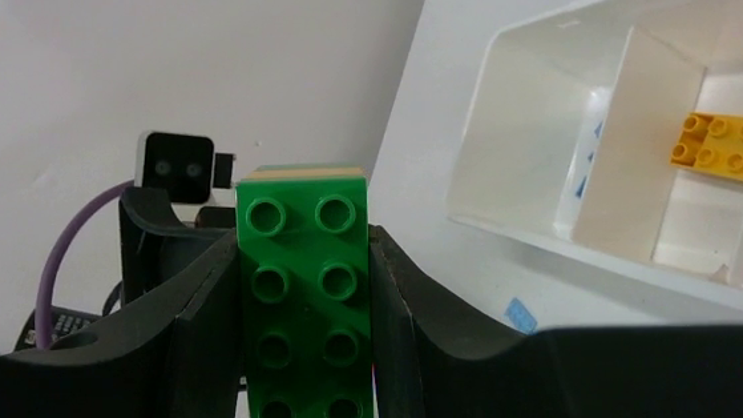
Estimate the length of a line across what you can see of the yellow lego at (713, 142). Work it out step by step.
Real size ≈ 3.1 cm
Edge pixels: (710, 174), (716, 114)
Apparent size = √((716 − 710)² + (174 − 114)²) = 60 px
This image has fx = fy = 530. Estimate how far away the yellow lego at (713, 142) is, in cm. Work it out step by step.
Distance = focal length × real size ÷ apparent size = 530 × 3.1 ÷ 60 = 27.4 cm
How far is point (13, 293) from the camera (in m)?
0.70
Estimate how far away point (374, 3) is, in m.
0.83
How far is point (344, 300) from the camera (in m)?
0.12
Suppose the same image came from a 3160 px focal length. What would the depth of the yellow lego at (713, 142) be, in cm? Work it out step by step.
Distance = focal length × real size ÷ apparent size = 3160 × 3.1 ÷ 60 = 163.3 cm
